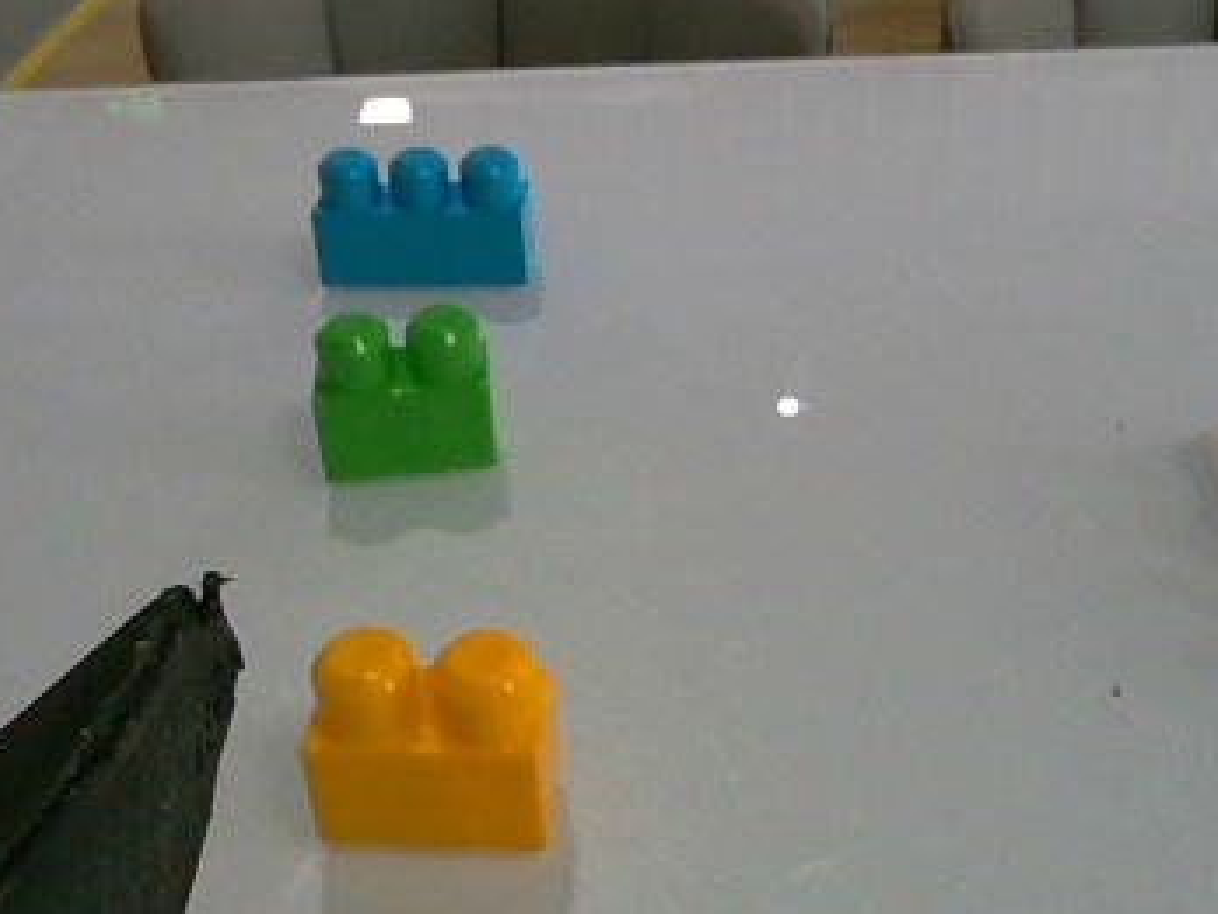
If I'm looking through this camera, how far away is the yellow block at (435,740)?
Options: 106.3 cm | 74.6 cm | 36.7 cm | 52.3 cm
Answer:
36.7 cm
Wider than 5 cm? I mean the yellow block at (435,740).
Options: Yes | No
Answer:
Yes
